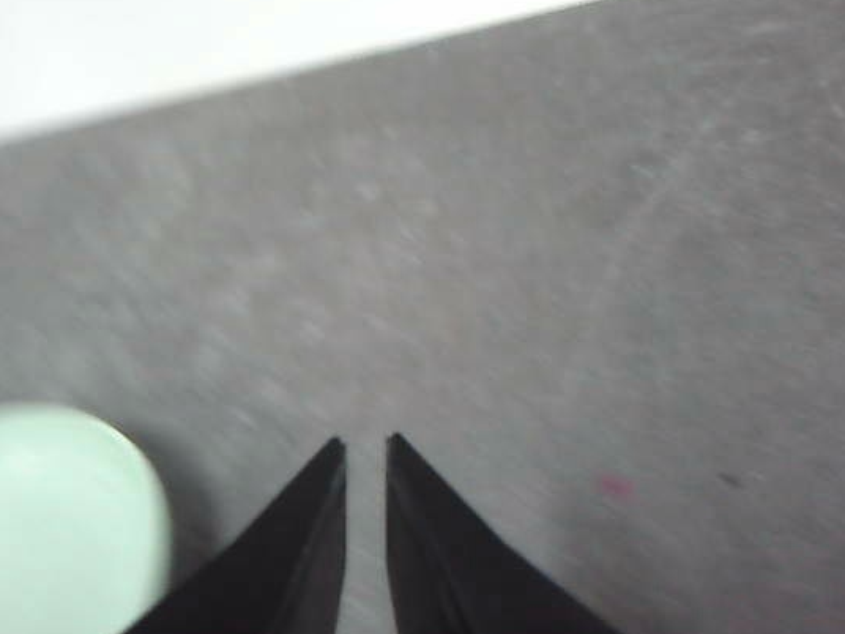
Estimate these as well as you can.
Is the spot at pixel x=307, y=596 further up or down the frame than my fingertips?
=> Down.
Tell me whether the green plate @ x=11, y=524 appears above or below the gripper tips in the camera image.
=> Below.
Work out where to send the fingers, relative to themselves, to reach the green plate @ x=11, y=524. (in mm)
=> 149 mm to the left / 130 mm down / 143 mm forward.
